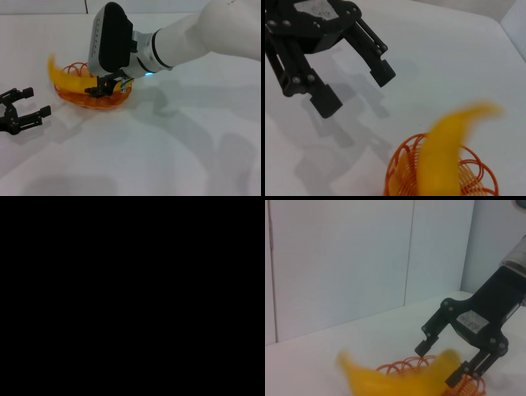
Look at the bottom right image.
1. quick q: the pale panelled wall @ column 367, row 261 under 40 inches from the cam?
Yes
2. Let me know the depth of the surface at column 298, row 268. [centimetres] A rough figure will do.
47 centimetres
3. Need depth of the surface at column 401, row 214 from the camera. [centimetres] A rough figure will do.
64 centimetres
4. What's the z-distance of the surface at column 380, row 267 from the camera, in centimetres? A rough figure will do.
63 centimetres
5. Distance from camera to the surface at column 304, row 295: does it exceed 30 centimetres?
Yes
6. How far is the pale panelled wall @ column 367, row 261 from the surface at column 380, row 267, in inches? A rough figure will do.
2 inches
